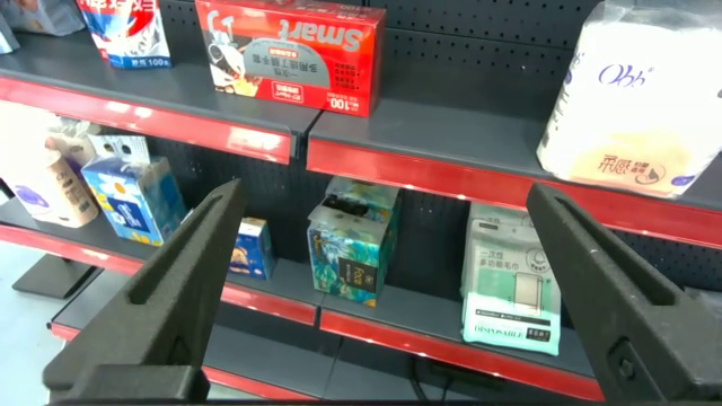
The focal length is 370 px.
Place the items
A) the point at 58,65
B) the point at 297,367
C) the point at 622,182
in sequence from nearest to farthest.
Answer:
the point at 622,182 → the point at 58,65 → the point at 297,367

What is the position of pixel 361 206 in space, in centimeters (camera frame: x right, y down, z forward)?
(0.1, 0.0, 64.5)

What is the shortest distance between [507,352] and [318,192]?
48.6 cm

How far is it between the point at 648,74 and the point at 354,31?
0.296m

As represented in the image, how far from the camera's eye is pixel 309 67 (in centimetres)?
46.8

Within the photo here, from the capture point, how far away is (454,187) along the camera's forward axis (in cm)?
43.6

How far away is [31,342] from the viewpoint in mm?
1061

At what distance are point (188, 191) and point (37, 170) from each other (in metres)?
0.280

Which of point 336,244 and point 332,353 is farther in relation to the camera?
point 332,353

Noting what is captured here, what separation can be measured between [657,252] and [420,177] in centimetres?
61.7

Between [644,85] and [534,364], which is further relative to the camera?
[534,364]

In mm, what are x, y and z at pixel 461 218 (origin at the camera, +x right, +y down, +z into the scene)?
(214, 24, 790)

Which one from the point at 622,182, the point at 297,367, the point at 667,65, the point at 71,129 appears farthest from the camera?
the point at 297,367

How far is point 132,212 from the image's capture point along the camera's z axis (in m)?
0.708

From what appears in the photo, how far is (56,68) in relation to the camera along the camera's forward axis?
1.793ft

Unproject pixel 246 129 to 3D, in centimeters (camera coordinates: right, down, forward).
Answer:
(-14.3, -9.7, 46.6)

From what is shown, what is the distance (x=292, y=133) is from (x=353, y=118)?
0.085 meters

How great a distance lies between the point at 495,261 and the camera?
685 millimetres

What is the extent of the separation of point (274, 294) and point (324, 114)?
37.1 centimetres

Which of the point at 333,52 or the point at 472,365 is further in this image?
the point at 472,365

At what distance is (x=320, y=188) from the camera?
818 millimetres

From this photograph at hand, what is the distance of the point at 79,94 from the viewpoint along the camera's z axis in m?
0.507

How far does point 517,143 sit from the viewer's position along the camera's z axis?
46.4 cm
